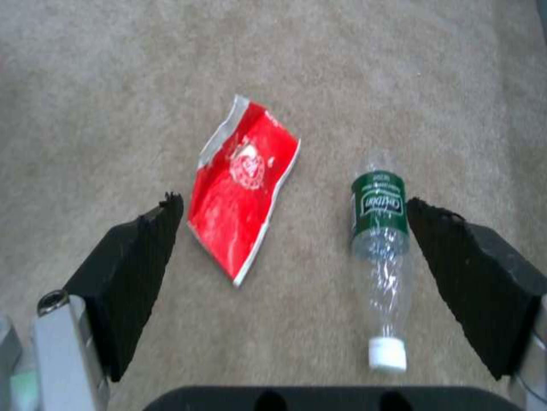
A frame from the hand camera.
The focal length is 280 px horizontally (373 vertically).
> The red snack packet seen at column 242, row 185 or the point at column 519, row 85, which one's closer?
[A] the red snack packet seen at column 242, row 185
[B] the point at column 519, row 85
A
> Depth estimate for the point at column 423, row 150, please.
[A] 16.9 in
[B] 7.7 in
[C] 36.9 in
A
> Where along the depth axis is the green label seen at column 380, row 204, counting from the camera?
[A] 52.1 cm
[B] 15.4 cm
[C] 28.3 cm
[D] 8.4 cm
C
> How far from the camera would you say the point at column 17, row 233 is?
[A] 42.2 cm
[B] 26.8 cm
B
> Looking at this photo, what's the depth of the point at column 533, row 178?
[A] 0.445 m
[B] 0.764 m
A
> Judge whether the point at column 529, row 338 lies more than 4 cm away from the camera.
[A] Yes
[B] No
A
